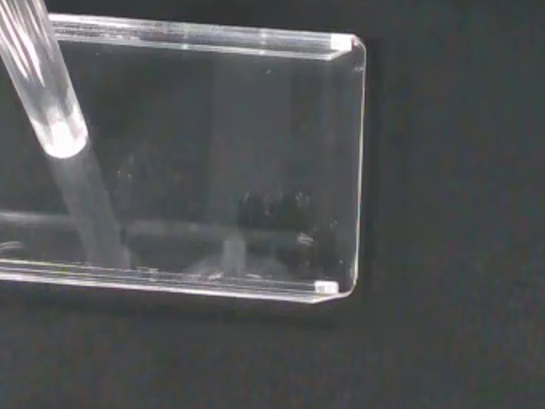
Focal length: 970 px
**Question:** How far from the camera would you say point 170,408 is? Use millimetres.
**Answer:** Depth: 297 millimetres.

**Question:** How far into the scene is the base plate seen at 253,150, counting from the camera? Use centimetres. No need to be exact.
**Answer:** About 33 centimetres from the camera.

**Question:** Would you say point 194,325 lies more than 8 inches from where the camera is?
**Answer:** Yes.

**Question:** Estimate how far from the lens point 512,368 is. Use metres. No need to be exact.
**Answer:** Its depth is about 0.31 metres.

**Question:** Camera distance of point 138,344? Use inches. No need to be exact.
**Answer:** Estimated at 12 inches.

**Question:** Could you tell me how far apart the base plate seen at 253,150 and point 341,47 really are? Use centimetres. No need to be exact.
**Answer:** approx 5 centimetres

